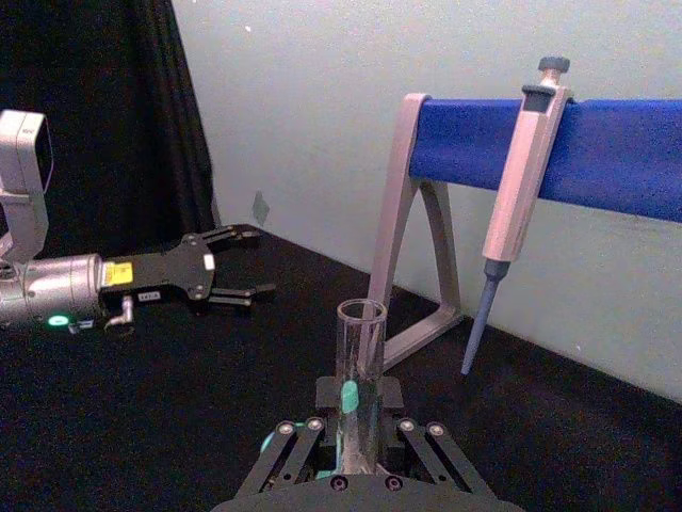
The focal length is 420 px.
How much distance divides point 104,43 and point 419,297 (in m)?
0.783

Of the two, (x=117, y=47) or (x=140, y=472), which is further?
(x=117, y=47)

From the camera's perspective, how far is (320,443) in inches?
5.18

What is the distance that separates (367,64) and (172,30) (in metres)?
0.547

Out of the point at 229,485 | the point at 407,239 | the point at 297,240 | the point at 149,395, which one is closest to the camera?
the point at 229,485

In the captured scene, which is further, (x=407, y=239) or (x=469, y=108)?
(x=407, y=239)

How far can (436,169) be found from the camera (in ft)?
1.186

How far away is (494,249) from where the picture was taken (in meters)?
0.293

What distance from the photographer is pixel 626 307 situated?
394mm

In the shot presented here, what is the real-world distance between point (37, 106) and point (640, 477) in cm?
101.8

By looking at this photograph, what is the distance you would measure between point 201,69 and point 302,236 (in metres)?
0.416

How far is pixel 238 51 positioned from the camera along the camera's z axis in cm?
74.4

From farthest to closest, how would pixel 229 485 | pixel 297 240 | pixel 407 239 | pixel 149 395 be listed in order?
pixel 297 240 > pixel 407 239 > pixel 149 395 > pixel 229 485

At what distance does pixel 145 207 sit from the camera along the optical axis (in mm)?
955

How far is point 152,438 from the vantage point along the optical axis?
14.59 inches

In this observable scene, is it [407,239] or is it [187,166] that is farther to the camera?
[187,166]

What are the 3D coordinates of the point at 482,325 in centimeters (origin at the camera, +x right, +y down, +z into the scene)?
(11.0, 5.3, 32.0)

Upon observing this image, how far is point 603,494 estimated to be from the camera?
302 millimetres

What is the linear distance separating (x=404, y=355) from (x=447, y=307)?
95 mm

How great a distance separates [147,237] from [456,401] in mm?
823

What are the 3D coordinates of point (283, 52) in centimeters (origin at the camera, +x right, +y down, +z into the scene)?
(-8.6, -31.9, 65.4)

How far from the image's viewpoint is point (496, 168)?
1.049 feet

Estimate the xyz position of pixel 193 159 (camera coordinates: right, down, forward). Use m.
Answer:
(-0.328, -0.219, 0.946)
